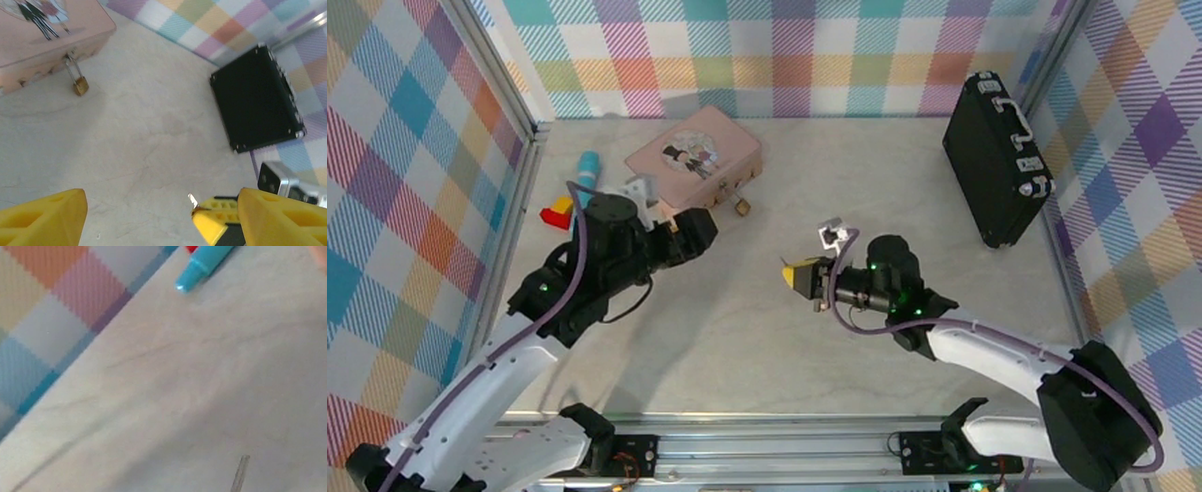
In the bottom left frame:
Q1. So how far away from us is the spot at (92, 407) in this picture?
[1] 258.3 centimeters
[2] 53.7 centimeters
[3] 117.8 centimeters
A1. 2

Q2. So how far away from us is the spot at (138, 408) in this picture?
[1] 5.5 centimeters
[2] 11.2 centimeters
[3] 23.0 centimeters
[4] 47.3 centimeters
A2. 4

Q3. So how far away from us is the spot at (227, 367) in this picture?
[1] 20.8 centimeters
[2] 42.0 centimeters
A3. 2

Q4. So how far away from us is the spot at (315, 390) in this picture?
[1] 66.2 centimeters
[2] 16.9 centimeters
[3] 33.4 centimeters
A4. 3

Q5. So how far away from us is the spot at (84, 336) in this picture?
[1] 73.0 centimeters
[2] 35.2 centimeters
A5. 1

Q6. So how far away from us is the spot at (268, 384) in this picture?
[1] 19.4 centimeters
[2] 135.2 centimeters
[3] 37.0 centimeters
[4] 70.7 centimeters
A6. 3

